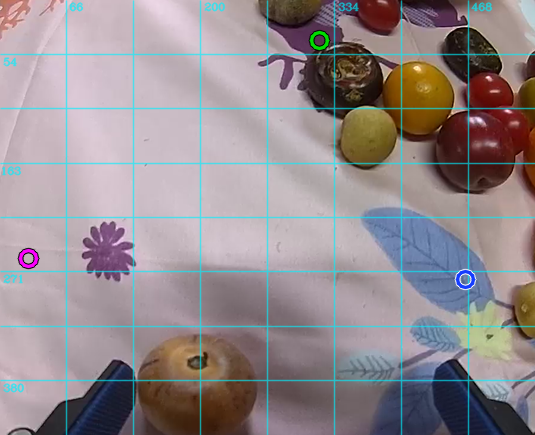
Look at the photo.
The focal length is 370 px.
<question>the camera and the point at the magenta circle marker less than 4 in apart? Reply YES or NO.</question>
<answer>NO</answer>
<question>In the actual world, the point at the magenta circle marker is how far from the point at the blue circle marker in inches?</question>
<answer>8.1</answer>
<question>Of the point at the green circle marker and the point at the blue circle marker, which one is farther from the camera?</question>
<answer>point at the green circle marker</answer>
